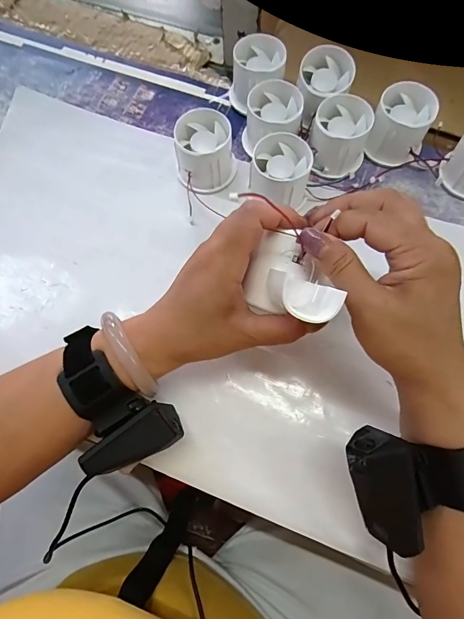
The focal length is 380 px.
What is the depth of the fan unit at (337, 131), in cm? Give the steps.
Edges: (341, 93), (341, 178)
True size ≈ 8.0 cm
Apparent size = 178 - 93 = 85 px
Distance = focal length * true size / apparent size = 380 * 8.0 / 85 = 35.8 cm
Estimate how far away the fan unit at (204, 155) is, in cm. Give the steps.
Edges: (204, 107), (204, 194)
True size ≈ 8.1 cm
Apparent size = 194 - 107 = 87 px
Distance = focal length * true size / apparent size = 380 * 8.1 / 87 = 35.4 cm
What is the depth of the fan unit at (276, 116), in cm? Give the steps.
Edges: (250, 90), (250, 157)
True size ≈ 6.4 cm
Apparent size = 157 - 90 = 67 px
Distance = focal length * true size / apparent size = 380 * 6.4 / 67 = 36.3 cm
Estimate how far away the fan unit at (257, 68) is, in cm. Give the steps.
Edges: (253, 33), (245, 115)
True size ≈ 8.4 cm
Apparent size = sqrt((253 - 245)^2 + (115 - 33)^2) = 82 px
Distance = focal length * true size / apparent size = 380 * 8.4 / 82 = 38.9 cm
